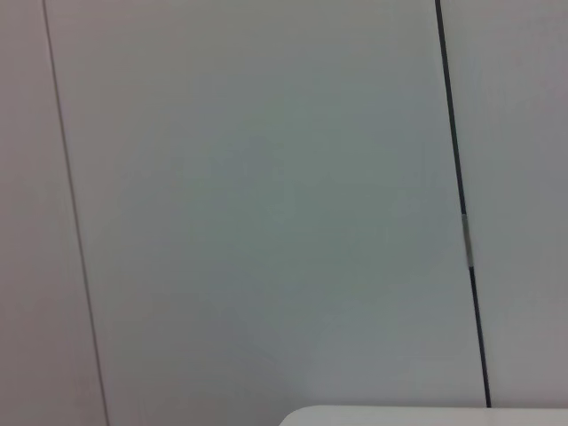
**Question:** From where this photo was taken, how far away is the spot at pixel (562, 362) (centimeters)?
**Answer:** Approx. 45.1 cm

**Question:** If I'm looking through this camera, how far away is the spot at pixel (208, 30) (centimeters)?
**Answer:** Approx. 51.9 cm

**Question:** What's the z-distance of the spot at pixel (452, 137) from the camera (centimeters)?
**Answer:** Approx. 45.6 cm

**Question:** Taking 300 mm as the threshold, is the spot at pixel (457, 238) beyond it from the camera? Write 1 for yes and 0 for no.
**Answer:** 1

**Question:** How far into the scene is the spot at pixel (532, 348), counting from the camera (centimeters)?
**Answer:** Approx. 45.6 cm

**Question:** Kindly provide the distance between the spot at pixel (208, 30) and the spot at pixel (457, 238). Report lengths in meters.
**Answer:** Approx. 0.300 m

